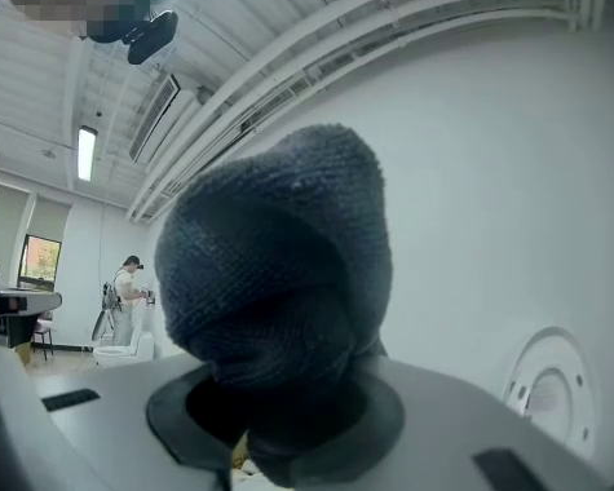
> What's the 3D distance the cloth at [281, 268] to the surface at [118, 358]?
268.9 cm
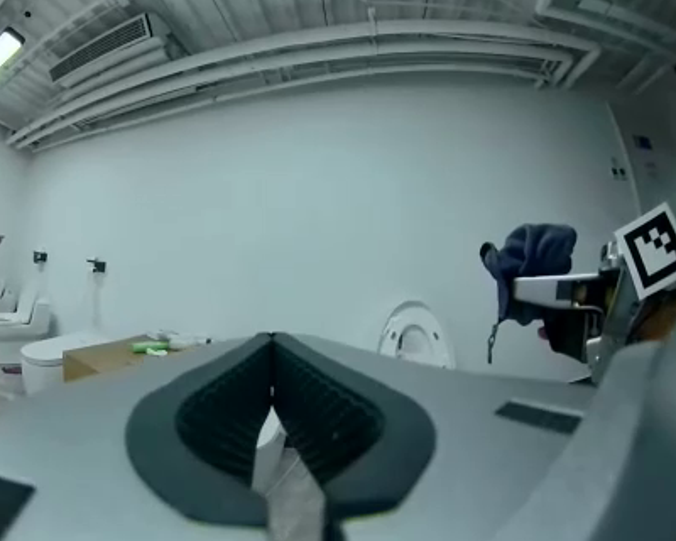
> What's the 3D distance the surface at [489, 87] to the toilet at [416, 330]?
176.5 cm
